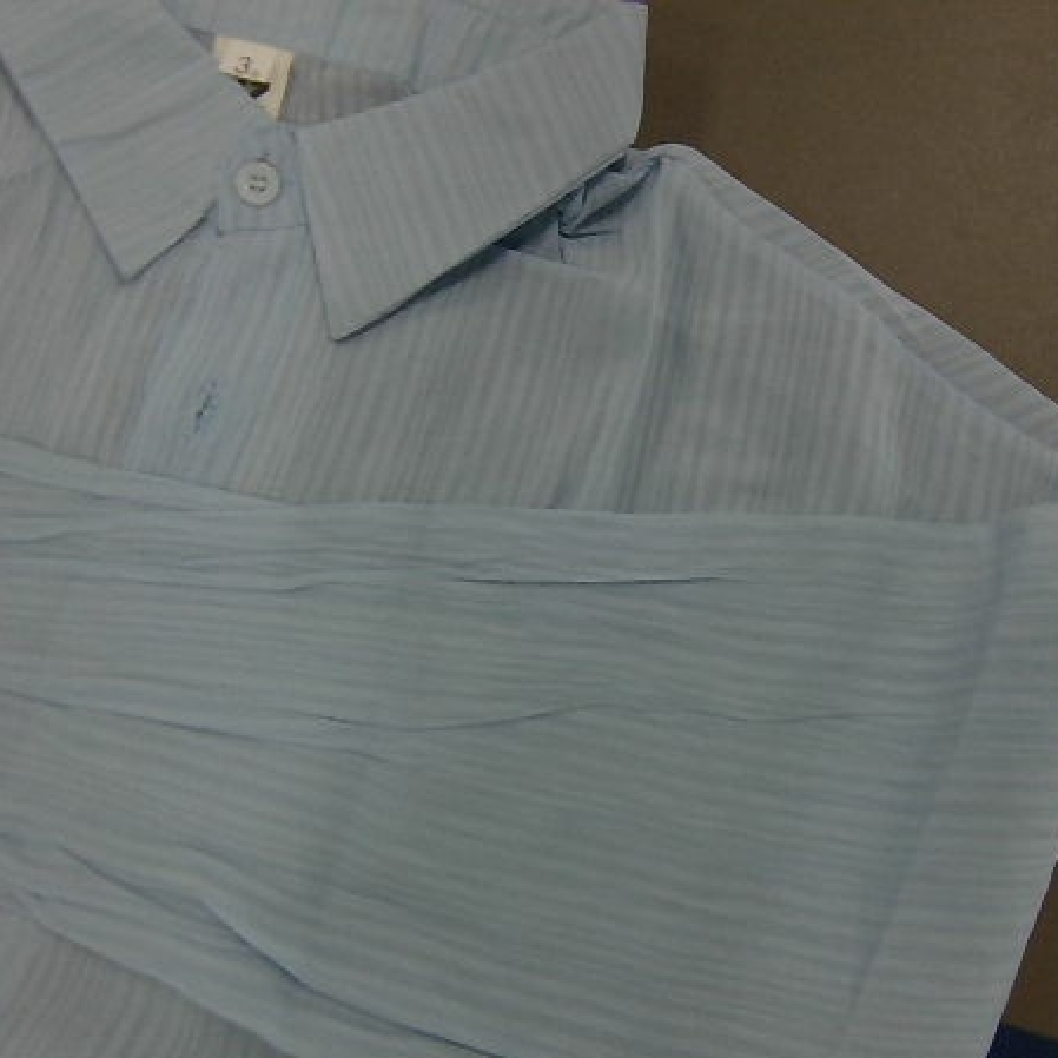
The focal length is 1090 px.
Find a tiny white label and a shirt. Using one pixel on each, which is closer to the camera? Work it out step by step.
Tiny white label: at (258, 64), depth ≈ 32.1 cm
Shirt: at (484, 649), depth ≈ 28.9 cm
Depths: 28.9 < 32.1
Closer to the camera: shirt
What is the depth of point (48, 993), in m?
0.279
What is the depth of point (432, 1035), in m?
0.272
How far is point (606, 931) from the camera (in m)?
0.273
